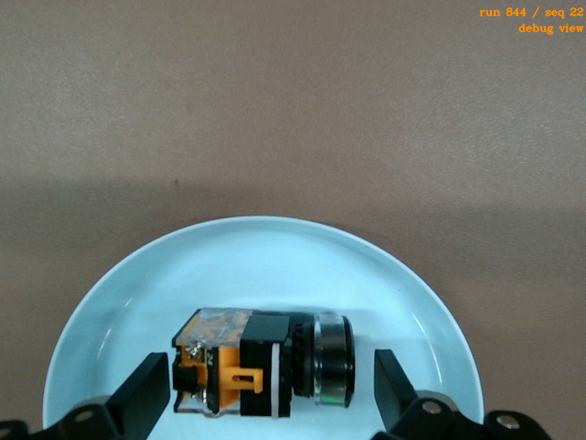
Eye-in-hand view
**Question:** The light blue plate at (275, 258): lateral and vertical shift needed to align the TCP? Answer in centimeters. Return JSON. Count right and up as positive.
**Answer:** {"right_cm": 0.1, "up_cm": 4.8}

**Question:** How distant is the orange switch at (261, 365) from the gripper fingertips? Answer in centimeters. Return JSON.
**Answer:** {"estimate_cm": 4.0}

